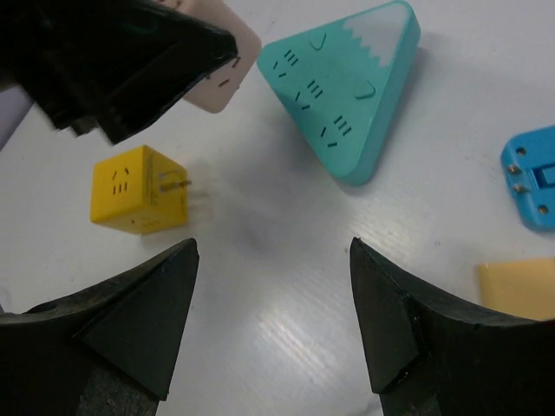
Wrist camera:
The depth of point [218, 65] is 7.4in.
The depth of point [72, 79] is 5.2in.
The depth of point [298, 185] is 11.4in.
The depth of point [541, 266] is 7.4in.
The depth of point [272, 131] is 12.4in.
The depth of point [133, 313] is 3.4in.
